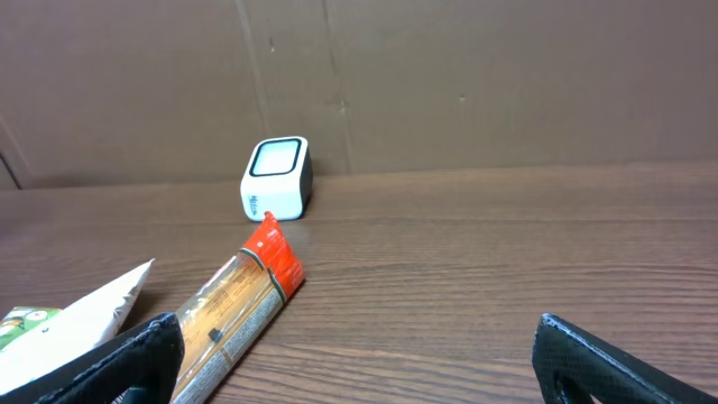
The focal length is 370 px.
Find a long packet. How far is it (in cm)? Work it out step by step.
Location: (226, 314)
Endpoints: (199, 289), (256, 336)
Size in pixels = sqrt((256 - 199)^2 + (336 - 289)^2) = 74 px
Real size ≈ 6.4 cm
Distance = focal length * real size / size in pixels = 370 * 6.4 / 74 = 32.0 cm
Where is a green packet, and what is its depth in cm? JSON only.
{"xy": [24, 319], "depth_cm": 35.4}
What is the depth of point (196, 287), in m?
0.420
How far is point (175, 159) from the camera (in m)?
0.744
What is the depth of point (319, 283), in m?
0.398
